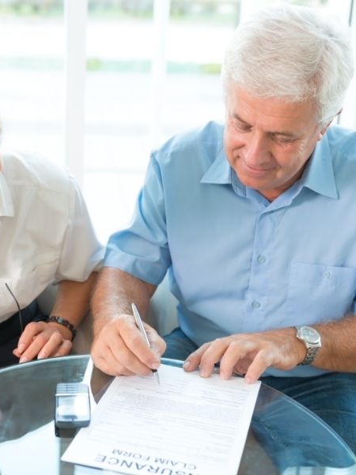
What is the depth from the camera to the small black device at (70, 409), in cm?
131.7
